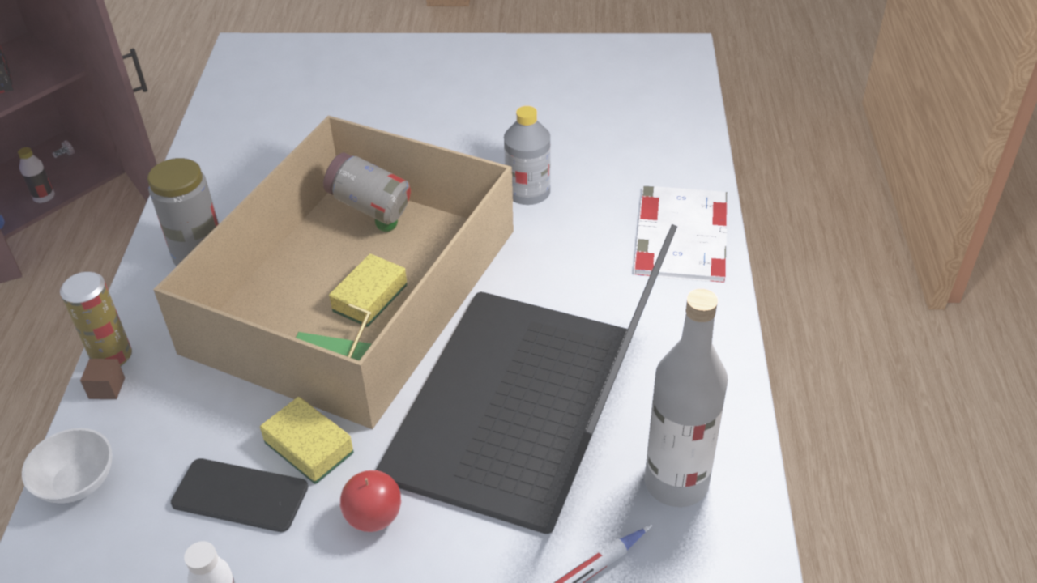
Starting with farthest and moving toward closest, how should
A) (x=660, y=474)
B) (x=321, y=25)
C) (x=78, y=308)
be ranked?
1. (x=321, y=25)
2. (x=78, y=308)
3. (x=660, y=474)

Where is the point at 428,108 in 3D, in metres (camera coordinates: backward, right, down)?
(-1.808, -0.151, -0.306)

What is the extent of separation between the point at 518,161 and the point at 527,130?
0.048m

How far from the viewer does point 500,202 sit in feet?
4.925

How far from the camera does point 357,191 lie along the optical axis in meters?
1.512

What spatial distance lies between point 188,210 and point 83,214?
1.360 m

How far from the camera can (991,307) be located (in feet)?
7.798

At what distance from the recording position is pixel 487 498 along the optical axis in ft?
4.078

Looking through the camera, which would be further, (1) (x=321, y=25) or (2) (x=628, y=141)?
(1) (x=321, y=25)

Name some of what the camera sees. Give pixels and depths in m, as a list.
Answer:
- bowl (67, 465): 1.297 m
- laptop (511, 408): 1.334 m

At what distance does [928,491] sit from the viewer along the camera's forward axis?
204.1 cm

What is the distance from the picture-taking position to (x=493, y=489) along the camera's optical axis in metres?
1.251

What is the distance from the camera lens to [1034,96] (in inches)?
78.71

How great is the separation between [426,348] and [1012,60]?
1235mm

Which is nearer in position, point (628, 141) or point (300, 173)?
point (300, 173)

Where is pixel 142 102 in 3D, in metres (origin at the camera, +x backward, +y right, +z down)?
(-2.997, -1.039, -0.523)

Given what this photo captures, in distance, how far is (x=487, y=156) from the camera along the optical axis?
171.2 cm

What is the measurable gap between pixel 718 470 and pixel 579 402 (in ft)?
0.612
